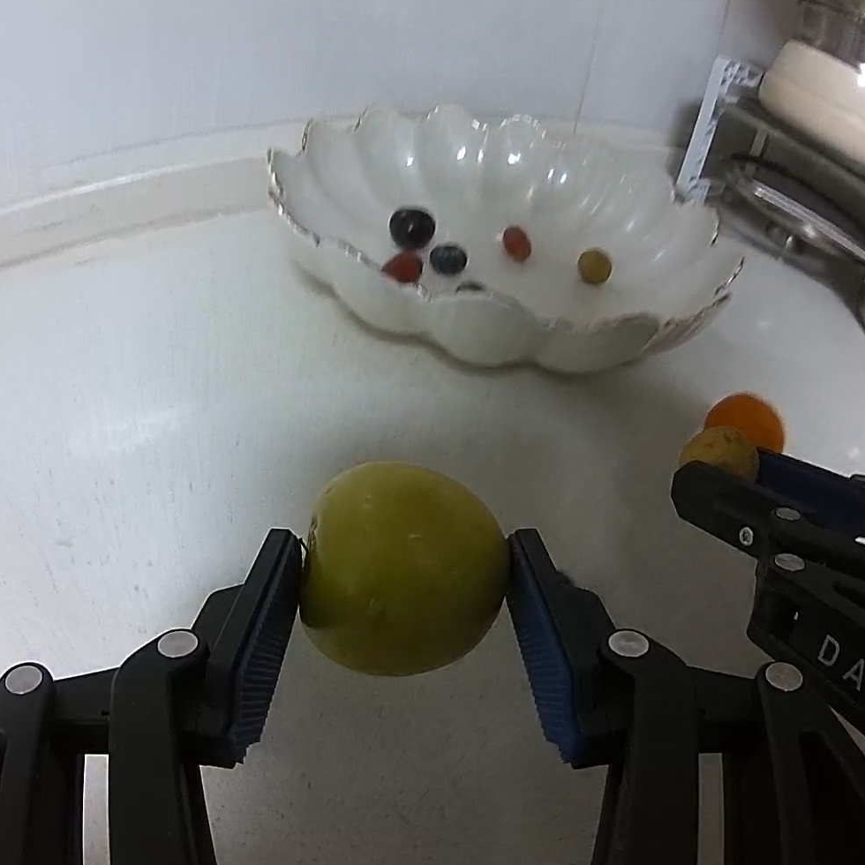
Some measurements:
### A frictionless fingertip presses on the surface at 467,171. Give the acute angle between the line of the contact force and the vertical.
approx. 51 deg

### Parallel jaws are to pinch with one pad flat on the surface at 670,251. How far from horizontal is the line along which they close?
approx. 39 deg

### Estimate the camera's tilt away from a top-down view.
approx. 42 deg

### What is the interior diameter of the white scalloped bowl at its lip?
approx. 27 centimeters

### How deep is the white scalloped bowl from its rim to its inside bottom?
approx. 6 centimeters

